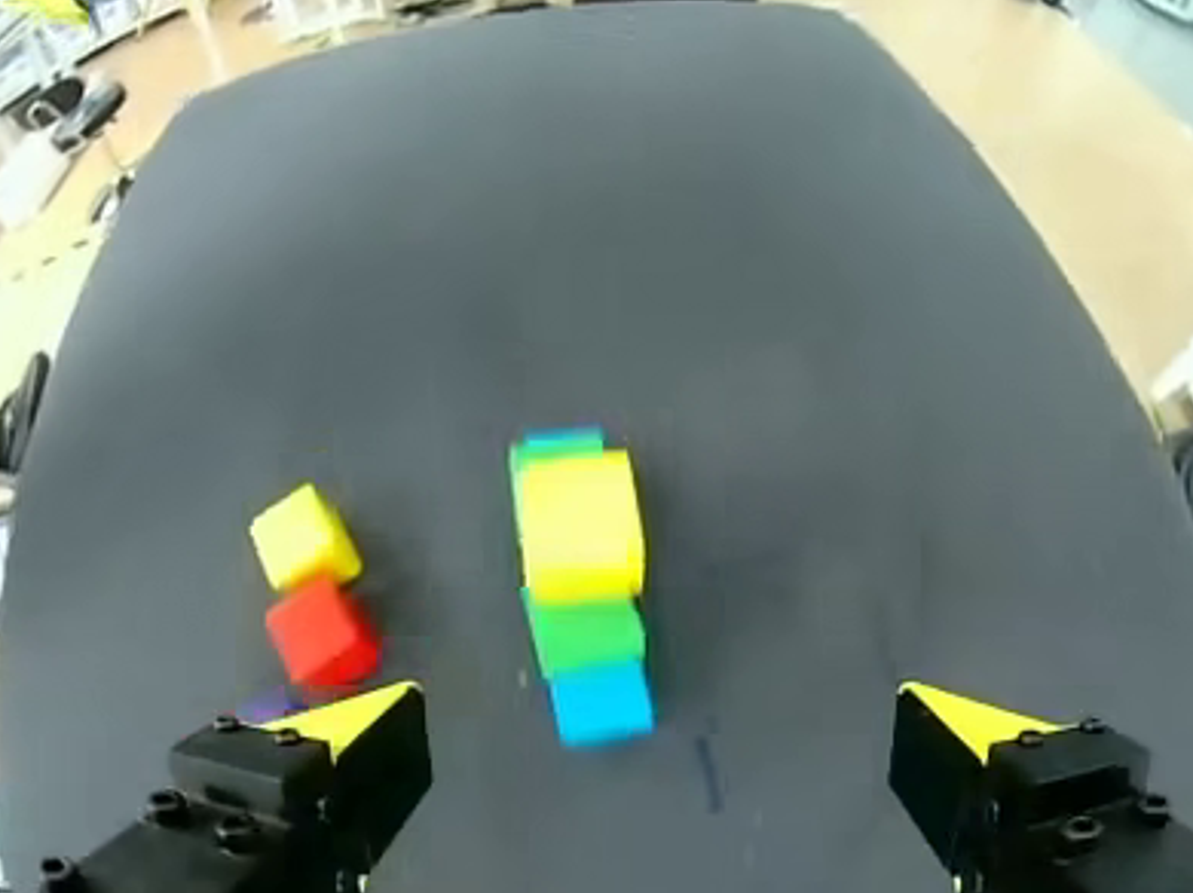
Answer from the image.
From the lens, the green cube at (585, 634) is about 17.9 cm away.
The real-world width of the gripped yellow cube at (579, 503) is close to 3.1 cm.
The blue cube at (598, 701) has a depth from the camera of 19.8 cm.
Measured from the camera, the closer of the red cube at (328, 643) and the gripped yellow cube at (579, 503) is the gripped yellow cube.
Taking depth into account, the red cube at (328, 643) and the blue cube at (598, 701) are 9.8 cm apart.
